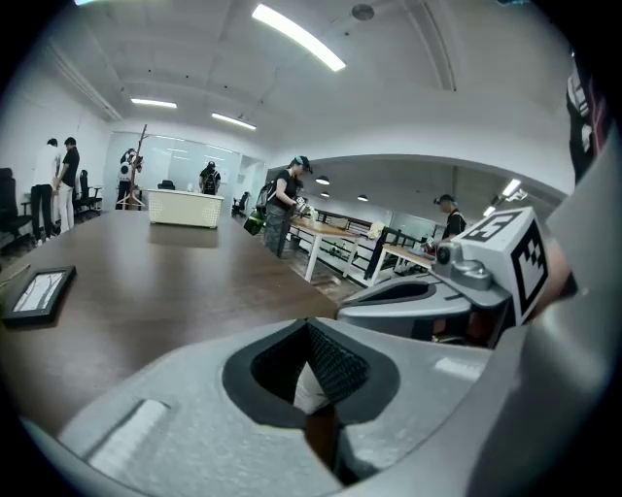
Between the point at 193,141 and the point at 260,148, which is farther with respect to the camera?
the point at 260,148

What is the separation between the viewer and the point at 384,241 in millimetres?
2192

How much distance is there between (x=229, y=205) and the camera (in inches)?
176.92

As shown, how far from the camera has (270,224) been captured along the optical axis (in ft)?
5.649

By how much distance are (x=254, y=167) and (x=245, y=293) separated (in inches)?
239.55

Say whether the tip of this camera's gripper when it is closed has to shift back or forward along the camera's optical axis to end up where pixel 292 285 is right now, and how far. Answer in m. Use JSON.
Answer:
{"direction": "forward", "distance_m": 0.227}

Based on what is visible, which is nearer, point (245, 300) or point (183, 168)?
point (245, 300)

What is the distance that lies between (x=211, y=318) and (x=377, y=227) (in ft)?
7.514

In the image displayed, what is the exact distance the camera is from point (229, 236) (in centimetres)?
57.7

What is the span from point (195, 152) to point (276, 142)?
269.9 cm

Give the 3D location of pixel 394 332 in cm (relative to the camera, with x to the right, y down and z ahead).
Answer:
(6.1, 6.2, 8.8)

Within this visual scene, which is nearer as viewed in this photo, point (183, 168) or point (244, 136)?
point (183, 168)

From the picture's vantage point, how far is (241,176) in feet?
16.339

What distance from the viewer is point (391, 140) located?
6.000 ft

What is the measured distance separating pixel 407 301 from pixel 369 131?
3.037 metres

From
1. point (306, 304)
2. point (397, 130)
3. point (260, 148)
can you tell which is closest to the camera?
point (306, 304)

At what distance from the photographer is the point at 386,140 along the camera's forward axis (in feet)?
6.185

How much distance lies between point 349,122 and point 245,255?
3322mm

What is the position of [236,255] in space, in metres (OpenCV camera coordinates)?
(-0.217, 0.028, 0.418)

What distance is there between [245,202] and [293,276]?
6049mm

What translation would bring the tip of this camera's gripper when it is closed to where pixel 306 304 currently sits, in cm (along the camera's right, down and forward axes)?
(-1.2, 6.3, 17.2)

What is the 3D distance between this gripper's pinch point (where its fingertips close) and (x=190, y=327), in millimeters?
180

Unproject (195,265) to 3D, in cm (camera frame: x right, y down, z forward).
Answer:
(-26.8, 4.6, 29.9)

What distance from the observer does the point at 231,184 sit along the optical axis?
4283 mm

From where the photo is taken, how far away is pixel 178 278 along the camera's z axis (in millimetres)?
235

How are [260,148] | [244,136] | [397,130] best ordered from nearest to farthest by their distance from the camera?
[397,130] → [244,136] → [260,148]

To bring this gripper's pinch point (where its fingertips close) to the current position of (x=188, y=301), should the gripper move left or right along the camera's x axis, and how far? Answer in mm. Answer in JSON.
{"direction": "left", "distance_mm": 204}
